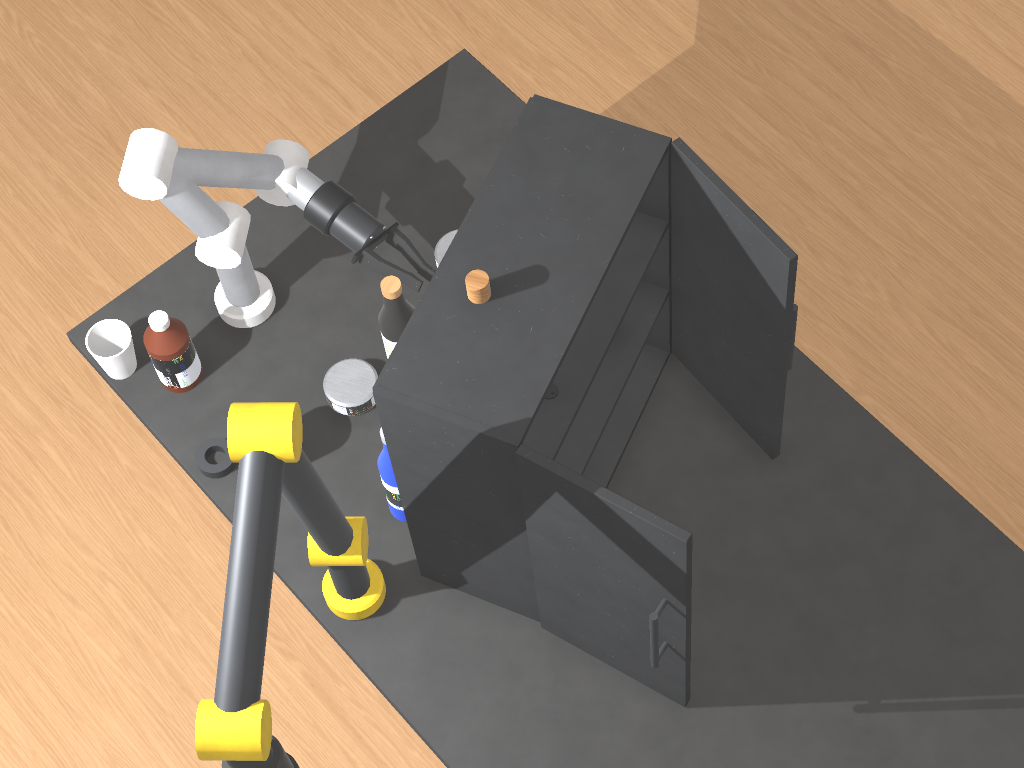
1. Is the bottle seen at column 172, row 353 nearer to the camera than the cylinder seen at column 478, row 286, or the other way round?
The cylinder
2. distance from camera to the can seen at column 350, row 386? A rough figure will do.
About 3.1 m
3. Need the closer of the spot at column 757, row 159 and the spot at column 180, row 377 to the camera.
The spot at column 180, row 377
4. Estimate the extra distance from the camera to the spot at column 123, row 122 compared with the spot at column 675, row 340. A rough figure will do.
About 1.3 m
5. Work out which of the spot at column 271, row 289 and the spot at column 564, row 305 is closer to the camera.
The spot at column 564, row 305
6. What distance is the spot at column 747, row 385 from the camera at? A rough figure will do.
About 3.0 m
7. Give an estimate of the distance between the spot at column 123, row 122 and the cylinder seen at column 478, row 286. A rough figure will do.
About 2.1 m
